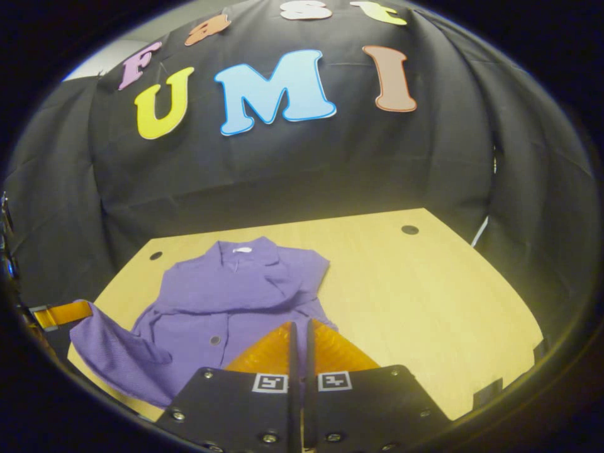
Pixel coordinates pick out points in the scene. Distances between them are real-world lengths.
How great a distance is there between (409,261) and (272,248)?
328mm

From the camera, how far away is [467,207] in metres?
0.571

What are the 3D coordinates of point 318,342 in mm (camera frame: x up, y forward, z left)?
(-80, 104, -10)

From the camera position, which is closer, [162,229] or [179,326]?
[179,326]

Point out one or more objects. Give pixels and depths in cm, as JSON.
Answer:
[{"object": "tabletop", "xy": [419, 296], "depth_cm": 31.3}]

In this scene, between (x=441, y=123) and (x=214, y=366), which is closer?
(x=214, y=366)

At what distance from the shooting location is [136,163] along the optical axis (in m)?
0.569

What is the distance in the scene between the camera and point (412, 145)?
0.524m

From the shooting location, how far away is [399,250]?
445mm

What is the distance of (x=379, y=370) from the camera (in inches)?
2.48

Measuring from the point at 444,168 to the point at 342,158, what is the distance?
1.195ft

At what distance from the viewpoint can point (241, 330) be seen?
29.0cm

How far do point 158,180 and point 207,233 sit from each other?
31.3 centimetres

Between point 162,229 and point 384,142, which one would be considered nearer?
point 384,142

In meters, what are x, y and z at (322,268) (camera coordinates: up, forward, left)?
(-0.097, 0.404, -0.042)

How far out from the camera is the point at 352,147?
1.757ft

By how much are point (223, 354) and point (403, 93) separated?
2.779 feet

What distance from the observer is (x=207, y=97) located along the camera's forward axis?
0.470m
